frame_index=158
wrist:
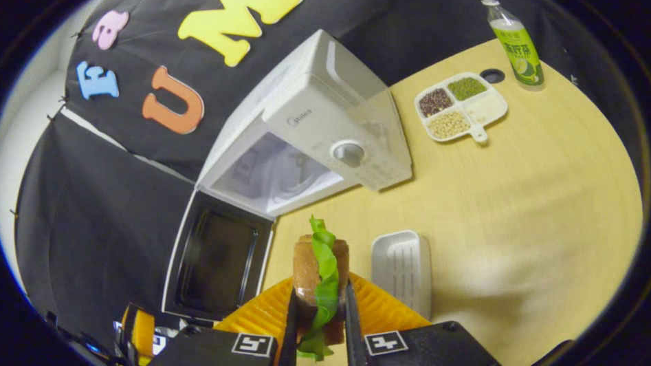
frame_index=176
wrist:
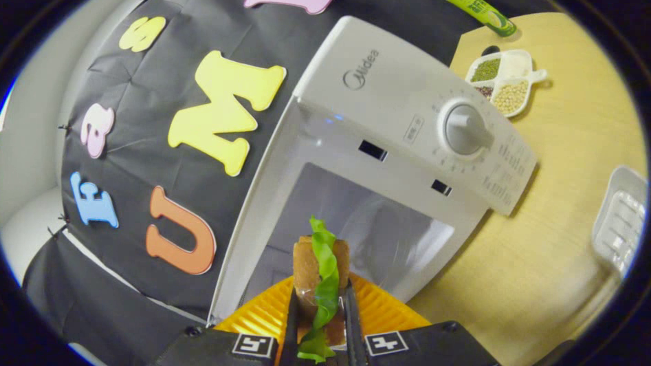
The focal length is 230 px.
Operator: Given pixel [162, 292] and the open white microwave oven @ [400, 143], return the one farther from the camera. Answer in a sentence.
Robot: For pixel [162, 292] versus the open white microwave oven @ [400, 143], the deeper object is pixel [162, 292].
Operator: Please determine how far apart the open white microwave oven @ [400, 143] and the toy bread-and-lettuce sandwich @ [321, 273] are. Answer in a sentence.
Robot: From the open white microwave oven @ [400, 143] to the toy bread-and-lettuce sandwich @ [321, 273] it is 10.6 cm.
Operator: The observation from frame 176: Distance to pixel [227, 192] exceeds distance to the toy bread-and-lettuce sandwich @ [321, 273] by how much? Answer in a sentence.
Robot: Behind the toy bread-and-lettuce sandwich @ [321, 273], at a greater camera distance, sits pixel [227, 192], by 49.9 cm.
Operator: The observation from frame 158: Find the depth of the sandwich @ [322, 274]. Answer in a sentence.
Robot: The sandwich @ [322, 274] has a depth from the camera of 11.0 cm.
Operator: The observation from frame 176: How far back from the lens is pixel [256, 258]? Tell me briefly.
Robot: Measured from the camera, pixel [256, 258] is 17.9 cm away.
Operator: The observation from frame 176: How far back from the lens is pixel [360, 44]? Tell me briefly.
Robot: The photo places pixel [360, 44] at a depth of 11.1 cm.
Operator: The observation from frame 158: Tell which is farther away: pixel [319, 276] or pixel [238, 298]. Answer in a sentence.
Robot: Of pixel [319, 276] and pixel [238, 298], the one with the larger depth is pixel [238, 298].
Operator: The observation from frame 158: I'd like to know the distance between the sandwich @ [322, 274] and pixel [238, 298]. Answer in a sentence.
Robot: The Euclidean distance from the sandwich @ [322, 274] to pixel [238, 298] measures 48.2 cm.
